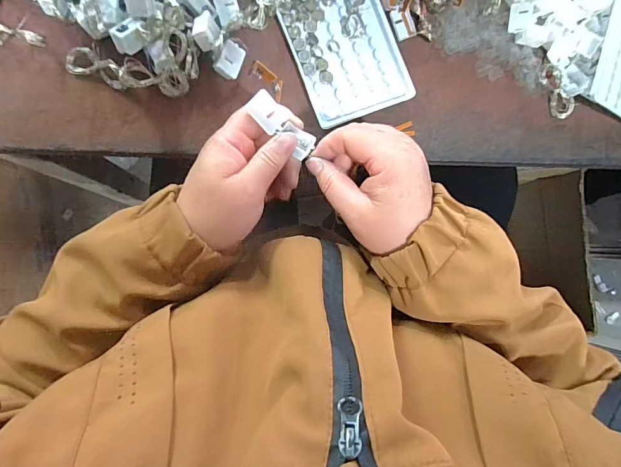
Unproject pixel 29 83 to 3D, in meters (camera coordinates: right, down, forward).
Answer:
(-0.228, -0.122, 0.323)

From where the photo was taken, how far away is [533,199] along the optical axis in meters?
1.016

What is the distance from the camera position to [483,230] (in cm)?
27.4

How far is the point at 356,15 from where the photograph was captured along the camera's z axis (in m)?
0.354

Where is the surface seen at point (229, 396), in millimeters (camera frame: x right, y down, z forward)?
(-43, 86, 207)

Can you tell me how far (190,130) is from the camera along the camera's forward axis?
341 millimetres

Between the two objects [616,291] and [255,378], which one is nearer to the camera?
[255,378]

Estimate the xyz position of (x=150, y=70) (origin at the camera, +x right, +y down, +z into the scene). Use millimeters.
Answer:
(-132, -135, 327)

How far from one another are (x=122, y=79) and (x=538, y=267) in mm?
1058

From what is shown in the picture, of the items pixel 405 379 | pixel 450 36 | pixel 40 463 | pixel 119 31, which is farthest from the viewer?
pixel 450 36

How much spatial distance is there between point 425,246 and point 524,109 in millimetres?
227

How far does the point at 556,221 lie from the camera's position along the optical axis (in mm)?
944

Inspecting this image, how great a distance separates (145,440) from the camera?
0.584 feet

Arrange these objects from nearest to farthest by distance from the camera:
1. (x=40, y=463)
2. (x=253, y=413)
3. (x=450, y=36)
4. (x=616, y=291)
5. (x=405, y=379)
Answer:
(x=40, y=463)
(x=253, y=413)
(x=405, y=379)
(x=450, y=36)
(x=616, y=291)

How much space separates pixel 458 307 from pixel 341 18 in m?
0.271

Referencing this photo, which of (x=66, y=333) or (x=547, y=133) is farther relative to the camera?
(x=547, y=133)

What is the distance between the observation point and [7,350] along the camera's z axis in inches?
10.50

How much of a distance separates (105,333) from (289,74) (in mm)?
261

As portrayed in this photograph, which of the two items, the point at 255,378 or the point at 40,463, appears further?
the point at 255,378

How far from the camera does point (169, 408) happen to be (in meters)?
0.193

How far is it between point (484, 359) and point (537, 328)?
72 mm

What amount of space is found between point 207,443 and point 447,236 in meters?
0.188

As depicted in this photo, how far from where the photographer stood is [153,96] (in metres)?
0.338
